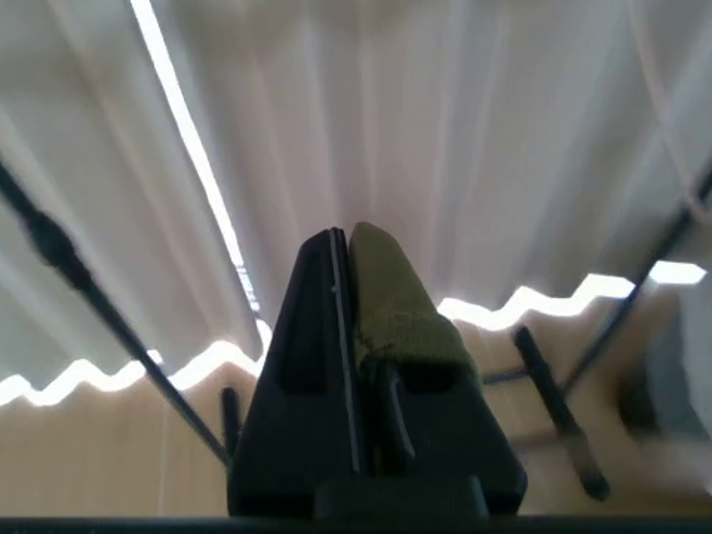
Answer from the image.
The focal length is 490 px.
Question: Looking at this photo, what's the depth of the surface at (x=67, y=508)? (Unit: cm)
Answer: Roughly 102.8 cm.

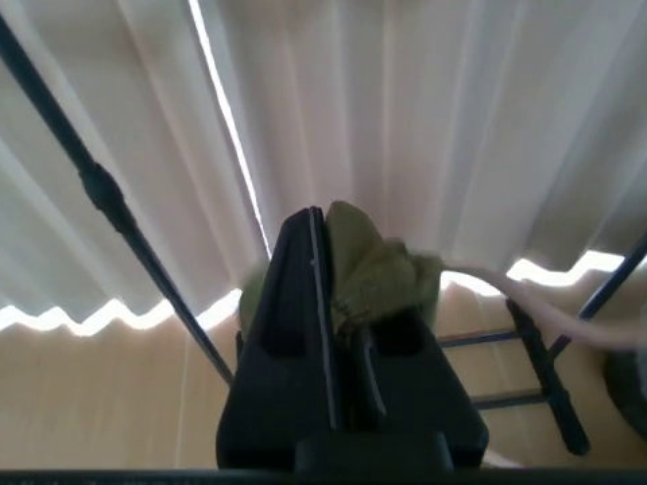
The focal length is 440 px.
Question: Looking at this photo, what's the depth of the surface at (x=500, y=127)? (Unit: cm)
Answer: Roughly 80.8 cm.

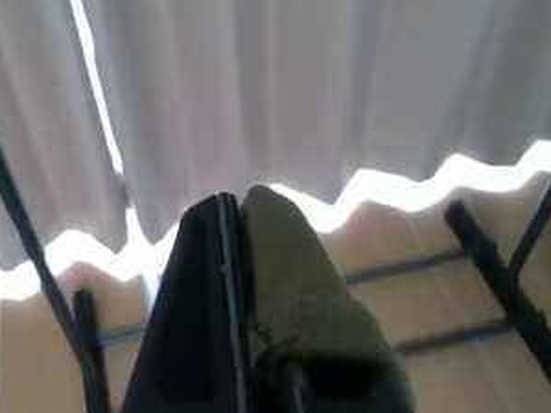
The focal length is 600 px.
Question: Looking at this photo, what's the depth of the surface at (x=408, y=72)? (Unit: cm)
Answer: Roughly 102.2 cm.

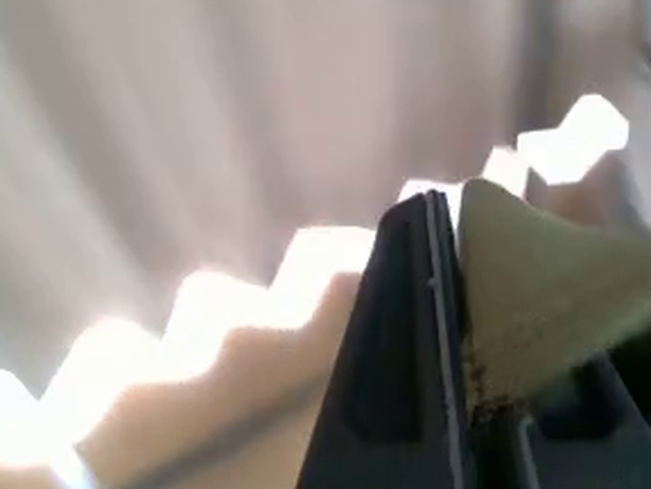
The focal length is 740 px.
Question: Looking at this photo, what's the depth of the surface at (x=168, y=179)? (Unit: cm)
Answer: Roughly 89.3 cm.

